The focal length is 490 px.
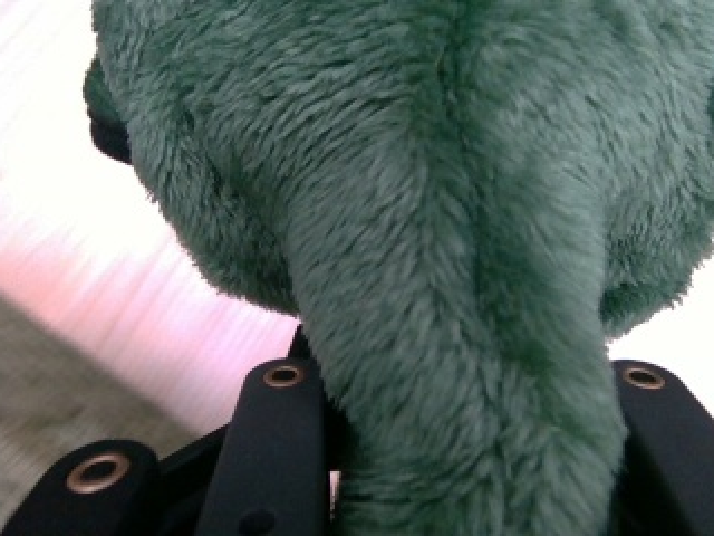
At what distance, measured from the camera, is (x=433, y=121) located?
0.064m

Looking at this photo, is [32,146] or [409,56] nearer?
[409,56]

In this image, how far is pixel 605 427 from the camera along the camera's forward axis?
59 mm

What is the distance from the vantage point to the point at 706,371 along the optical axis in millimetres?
249

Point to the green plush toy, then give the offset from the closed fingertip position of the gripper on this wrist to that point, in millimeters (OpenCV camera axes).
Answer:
(442, 224), offset (-6, -13, -49)

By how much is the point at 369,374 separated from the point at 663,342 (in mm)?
253

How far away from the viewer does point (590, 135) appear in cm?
6.5

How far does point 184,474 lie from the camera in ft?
0.228

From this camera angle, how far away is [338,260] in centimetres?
6.8

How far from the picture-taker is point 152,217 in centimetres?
29.6

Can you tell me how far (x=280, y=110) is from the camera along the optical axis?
0.069 metres

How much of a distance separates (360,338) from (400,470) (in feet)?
0.059

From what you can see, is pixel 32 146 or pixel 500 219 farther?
pixel 32 146

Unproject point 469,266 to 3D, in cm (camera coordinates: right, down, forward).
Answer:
(1.5, 0.0, 6.3)

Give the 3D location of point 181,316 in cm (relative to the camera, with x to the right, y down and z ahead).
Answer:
(-9.7, 2.7, 27.8)

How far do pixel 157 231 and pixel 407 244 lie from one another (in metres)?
0.262
